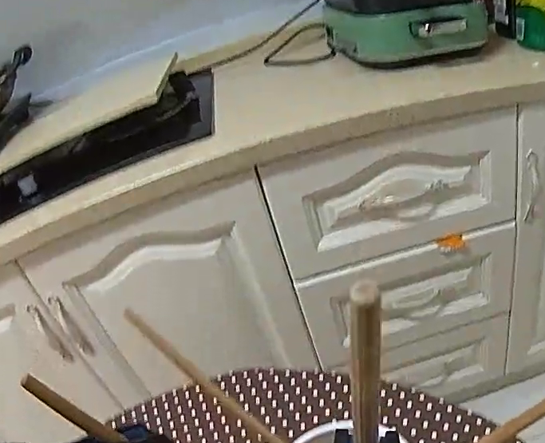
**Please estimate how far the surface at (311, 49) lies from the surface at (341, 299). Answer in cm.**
54.3 centimeters

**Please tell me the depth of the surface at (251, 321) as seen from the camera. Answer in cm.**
82.6 centimeters

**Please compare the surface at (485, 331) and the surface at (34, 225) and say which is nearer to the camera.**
The surface at (34, 225)

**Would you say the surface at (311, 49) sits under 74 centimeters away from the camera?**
Nope

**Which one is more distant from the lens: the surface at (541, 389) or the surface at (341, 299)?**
The surface at (541, 389)

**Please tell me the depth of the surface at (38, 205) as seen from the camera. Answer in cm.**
73.1 centimeters

